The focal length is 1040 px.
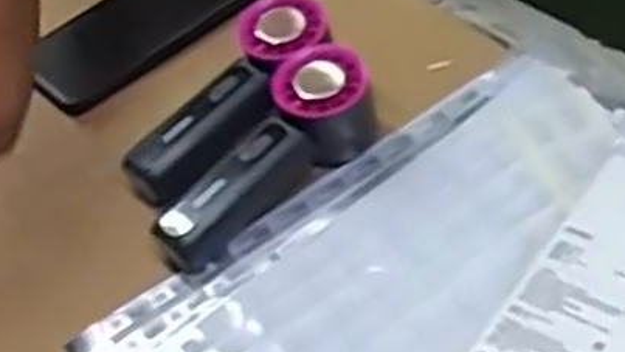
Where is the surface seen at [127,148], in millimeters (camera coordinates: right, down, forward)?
(-111, -17, 649)

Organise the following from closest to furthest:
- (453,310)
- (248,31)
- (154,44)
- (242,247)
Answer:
(453,310)
(242,247)
(248,31)
(154,44)

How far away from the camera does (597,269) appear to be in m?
0.508

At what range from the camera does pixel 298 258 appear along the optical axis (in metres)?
0.598

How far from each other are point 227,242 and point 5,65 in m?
0.157

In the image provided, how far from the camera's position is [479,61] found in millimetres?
687

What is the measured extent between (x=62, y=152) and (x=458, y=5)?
0.962 feet

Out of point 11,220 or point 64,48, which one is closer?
point 11,220

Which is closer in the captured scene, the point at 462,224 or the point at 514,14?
the point at 462,224

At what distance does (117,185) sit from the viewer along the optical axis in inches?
25.33

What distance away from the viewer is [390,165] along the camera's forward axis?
639mm

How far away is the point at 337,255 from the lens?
0.595 metres

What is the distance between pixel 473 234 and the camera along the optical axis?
592mm

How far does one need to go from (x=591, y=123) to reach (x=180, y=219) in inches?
9.93

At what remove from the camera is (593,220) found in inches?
20.86

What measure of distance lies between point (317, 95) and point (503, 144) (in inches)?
4.70

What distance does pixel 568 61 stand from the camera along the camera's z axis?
2.178 feet

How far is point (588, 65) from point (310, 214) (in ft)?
0.679

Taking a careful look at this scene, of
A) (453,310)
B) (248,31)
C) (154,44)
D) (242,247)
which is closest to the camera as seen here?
(453,310)

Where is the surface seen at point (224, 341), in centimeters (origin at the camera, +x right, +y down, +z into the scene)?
(-4.7, 8.9, 57.2)

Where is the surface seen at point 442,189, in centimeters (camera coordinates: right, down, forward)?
(7.8, 0.8, 62.0)

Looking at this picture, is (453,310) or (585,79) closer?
(453,310)

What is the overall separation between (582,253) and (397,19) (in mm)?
277
